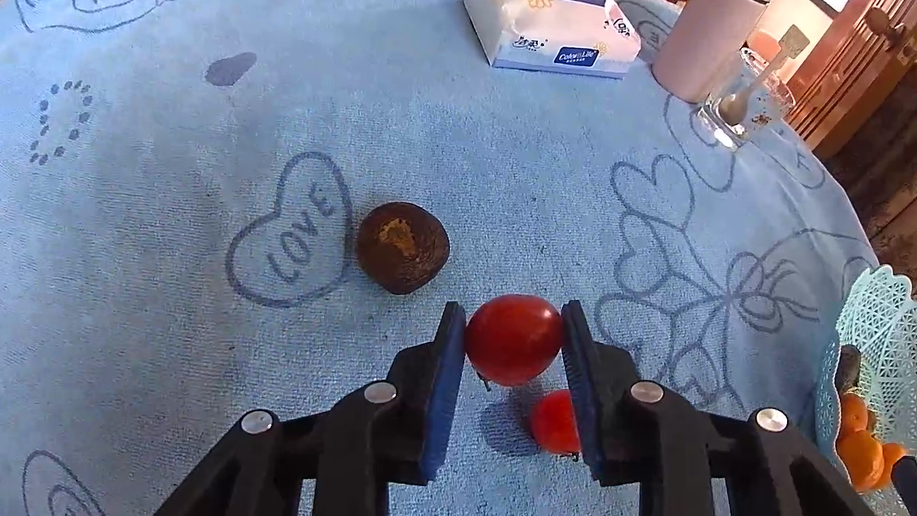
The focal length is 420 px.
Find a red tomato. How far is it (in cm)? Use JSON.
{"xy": [514, 343], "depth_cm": 11.4}
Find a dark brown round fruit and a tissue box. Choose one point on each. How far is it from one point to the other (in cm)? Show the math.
Dark brown round fruit: pixel (403, 246), depth: about 16.4 cm
Tissue box: pixel (551, 22), depth: about 27.1 cm
Gap across the image: about 16.2 cm
Depth gap = 27.1 - 16.4 = 10.7 cm
Total distance = sqrt(gap across the image^2 + depth gap^2) = sqrt(16.2^2 + 10.7^2) = 19.4 cm
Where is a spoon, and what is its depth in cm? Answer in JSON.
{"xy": [741, 106], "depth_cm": 33.4}
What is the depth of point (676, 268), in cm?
23.3
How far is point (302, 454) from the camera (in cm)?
6.2
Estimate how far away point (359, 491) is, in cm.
5.1
